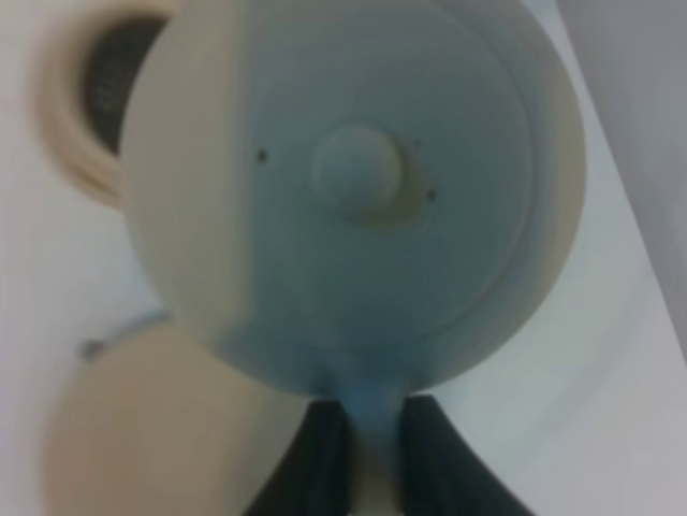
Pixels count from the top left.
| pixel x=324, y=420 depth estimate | 10.5 cm. |
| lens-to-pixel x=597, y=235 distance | 35.5 cm. |
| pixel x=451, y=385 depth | 32.3 cm. |
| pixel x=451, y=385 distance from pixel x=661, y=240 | 16.1 cm. |
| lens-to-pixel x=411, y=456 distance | 9.9 cm. |
